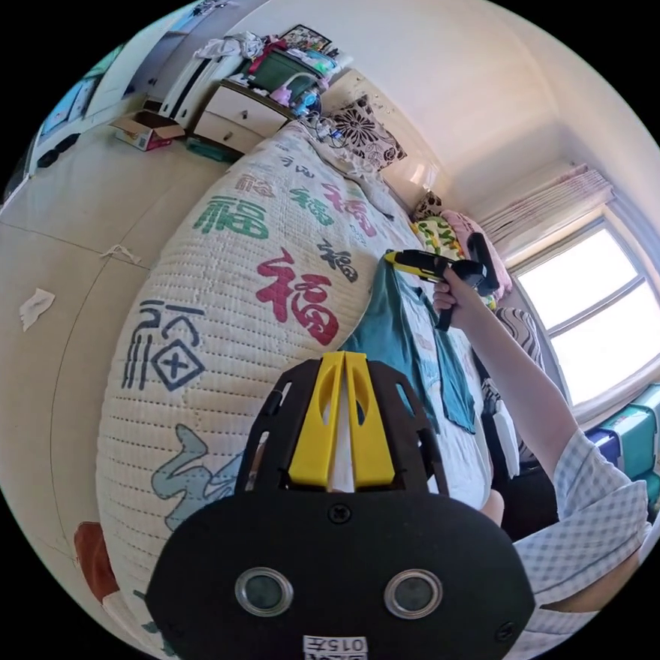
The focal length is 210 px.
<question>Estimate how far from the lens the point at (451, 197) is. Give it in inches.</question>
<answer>Approximately 69in.</answer>
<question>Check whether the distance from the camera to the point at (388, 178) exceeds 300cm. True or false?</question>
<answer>False</answer>
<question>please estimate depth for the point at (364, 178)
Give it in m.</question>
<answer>The point at (364, 178) sits about 0.80m away.</answer>
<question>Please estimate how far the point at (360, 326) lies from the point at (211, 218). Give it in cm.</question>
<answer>The distance is about 24cm.</answer>
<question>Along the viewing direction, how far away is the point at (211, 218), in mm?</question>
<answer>The point at (211, 218) sits about 211mm away.</answer>
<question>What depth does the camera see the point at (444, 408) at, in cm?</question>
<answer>It's 36cm away.</answer>
